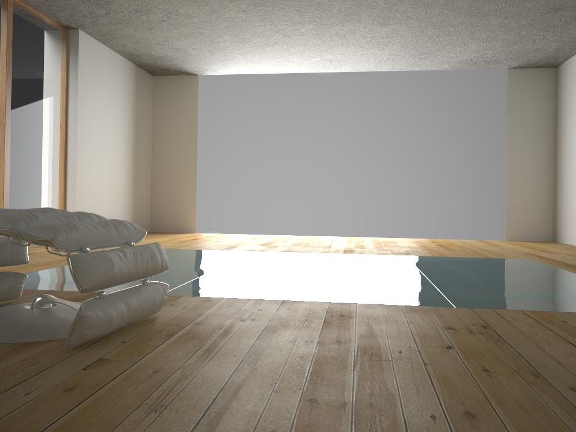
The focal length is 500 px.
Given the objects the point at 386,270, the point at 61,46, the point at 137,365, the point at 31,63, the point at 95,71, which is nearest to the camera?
the point at 137,365

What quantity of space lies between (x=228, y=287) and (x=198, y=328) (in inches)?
36.2

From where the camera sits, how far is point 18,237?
5.35 feet

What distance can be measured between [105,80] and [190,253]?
119 inches

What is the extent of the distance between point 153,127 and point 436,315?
21.4 feet

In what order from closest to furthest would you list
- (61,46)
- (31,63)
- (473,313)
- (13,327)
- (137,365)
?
(137,365) → (13,327) → (473,313) → (31,63) → (61,46)

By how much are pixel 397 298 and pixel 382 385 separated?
1261mm

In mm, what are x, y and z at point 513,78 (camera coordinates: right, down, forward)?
(3202, -1742, 7086)

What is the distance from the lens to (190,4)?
4.99m

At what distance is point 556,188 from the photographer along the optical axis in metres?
6.97

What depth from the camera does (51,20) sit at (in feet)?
17.8

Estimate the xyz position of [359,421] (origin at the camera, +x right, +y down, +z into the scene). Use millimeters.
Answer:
(155, 476, 1077)

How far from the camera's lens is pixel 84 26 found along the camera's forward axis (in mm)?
5661

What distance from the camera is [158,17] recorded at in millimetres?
5335

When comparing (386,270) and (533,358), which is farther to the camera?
(386,270)

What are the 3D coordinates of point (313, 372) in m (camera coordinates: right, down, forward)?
(0.07, 0.48, 1.39)

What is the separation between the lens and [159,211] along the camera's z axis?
7791 mm

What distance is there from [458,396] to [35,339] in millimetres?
1327

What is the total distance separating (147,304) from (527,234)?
6483 millimetres

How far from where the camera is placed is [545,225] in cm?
701

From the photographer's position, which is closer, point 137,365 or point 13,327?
point 137,365

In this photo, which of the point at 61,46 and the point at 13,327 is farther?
the point at 61,46

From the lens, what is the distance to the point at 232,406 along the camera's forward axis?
3.76 ft
